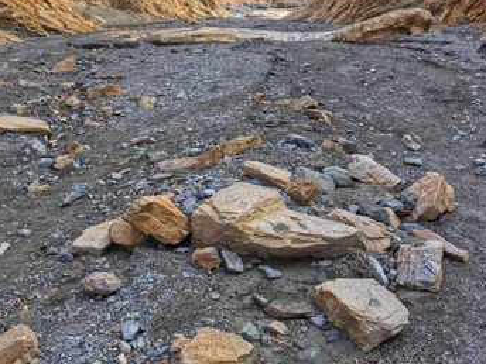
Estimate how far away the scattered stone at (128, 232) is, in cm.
271.1
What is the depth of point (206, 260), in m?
2.504
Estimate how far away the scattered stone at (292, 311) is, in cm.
219.1
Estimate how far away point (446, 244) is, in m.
2.732
